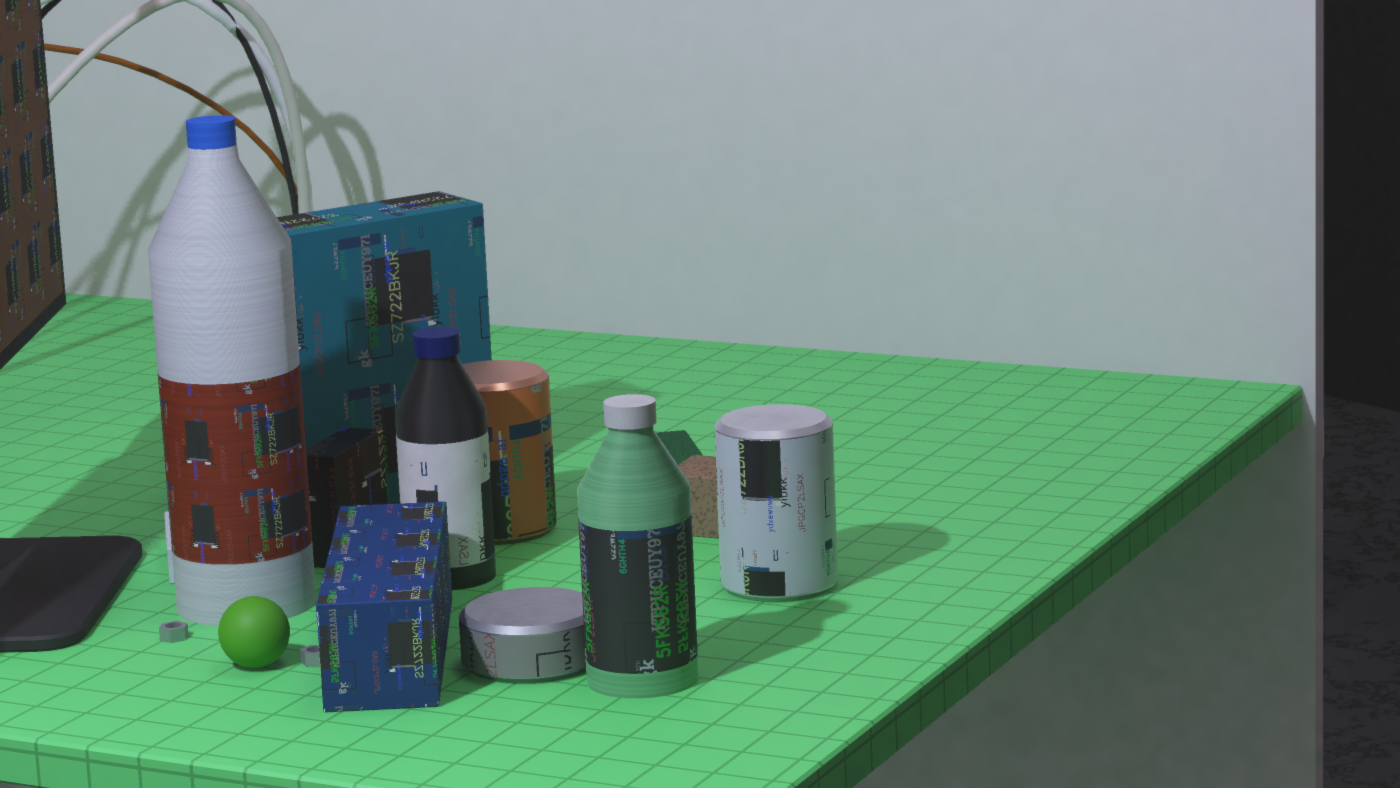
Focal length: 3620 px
* **camera-to-can located at (776, 502) distance:** 7.3ft
* **the bottle located at (448, 452) camera depth:** 7.5ft
* **range the can located at (776, 502) to the spot at (235, 429):** 1.1ft
* **Distance (the bottle located at (448, 452), the ball located at (254, 631)):** 0.7ft
* **line length the spot at (133, 562) to the box located at (385, 607):** 1.2ft
* **lens-to-spot at (386, 637) distance:** 6.8ft
